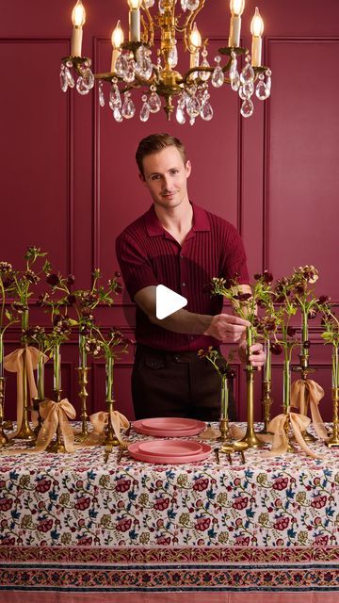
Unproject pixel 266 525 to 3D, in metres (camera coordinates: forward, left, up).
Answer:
(1.85, -0.24, -0.56)

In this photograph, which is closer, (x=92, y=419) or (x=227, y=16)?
(x=92, y=419)

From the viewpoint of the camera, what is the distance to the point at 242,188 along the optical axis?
433 cm

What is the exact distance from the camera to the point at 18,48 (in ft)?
14.0

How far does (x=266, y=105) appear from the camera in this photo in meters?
4.30

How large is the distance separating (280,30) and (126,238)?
2.06 metres

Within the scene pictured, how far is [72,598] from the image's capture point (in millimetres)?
1812

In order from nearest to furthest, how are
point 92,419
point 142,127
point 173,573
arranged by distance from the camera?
point 173,573 < point 92,419 < point 142,127

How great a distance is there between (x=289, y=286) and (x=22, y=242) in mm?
2474

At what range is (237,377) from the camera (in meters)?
4.30

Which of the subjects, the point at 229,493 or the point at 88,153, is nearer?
the point at 229,493

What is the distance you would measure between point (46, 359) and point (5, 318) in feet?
7.89

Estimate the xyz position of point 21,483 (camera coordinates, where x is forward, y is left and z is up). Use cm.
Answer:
(188, 38, -47)

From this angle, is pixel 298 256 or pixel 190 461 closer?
pixel 190 461

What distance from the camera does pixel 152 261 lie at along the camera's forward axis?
2.94m

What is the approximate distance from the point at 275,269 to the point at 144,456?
258 cm

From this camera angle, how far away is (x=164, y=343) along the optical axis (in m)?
2.84

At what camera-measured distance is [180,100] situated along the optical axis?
232 centimetres

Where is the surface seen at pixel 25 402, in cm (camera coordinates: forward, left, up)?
(233, 46, -32)

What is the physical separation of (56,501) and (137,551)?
240mm

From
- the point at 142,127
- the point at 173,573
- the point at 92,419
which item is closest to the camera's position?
the point at 173,573

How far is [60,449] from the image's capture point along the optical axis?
6.93 ft

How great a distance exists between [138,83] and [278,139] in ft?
7.44
